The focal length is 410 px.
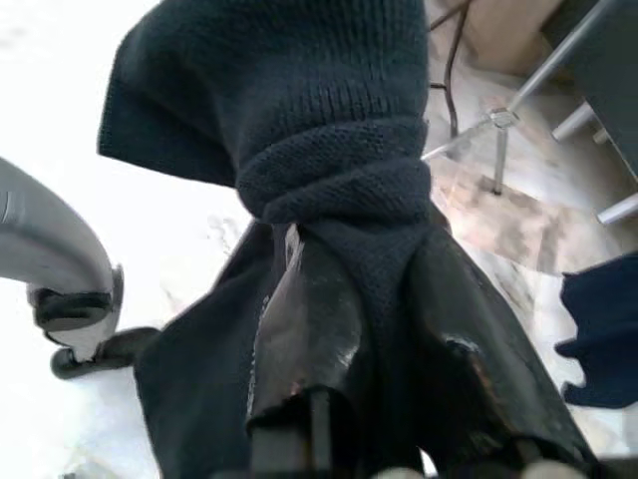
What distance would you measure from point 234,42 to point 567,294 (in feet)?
3.823

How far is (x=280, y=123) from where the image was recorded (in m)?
0.072

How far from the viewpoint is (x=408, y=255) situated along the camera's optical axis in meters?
0.066

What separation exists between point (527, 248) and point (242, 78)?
1.328 meters

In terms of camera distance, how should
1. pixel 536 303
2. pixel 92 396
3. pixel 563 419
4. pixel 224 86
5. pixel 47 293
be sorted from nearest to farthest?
pixel 563 419
pixel 224 86
pixel 47 293
pixel 92 396
pixel 536 303

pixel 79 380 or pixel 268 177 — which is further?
pixel 79 380

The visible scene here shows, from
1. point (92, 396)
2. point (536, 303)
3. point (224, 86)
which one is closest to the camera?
point (224, 86)

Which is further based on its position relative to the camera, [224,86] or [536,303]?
[536,303]

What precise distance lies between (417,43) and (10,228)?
13.90 inches

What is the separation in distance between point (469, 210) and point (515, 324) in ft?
4.121

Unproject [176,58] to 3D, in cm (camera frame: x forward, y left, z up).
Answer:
(8.4, 3.0, 3.7)

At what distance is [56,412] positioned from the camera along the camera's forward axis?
0.720 meters

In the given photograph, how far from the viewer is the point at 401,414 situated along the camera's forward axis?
6.0 centimetres

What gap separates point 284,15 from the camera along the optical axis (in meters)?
0.069

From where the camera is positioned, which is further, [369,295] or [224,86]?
[224,86]

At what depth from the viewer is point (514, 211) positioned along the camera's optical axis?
129.9cm

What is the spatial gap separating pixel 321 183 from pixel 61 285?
16.66 inches

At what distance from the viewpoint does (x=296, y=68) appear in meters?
0.071

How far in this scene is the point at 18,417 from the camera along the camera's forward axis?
0.702 metres

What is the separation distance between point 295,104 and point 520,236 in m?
1.339

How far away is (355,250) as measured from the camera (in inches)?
2.53

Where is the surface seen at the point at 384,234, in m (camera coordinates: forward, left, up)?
(0.068, -0.011, 0.000)

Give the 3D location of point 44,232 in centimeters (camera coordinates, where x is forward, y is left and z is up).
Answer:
(34.2, 23.6, 0.2)
